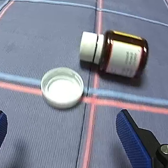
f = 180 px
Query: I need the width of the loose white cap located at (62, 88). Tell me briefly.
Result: 1.6 inches or so.
